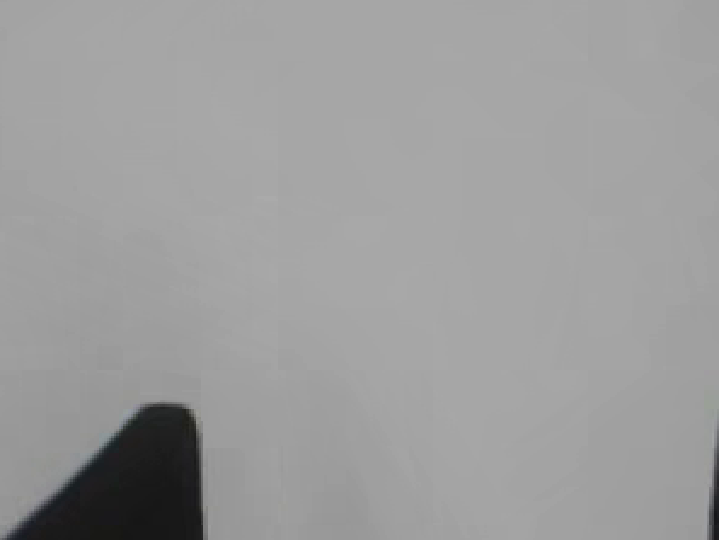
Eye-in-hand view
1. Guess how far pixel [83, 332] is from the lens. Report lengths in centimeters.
approx. 40.4 centimeters
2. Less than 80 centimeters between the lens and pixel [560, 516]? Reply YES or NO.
YES
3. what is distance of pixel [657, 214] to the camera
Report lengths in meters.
approx. 0.424 meters
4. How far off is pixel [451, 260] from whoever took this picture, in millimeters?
approx. 415 millimeters
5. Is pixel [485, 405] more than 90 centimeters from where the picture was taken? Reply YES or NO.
NO
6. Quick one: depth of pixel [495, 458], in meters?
approx. 0.364 meters
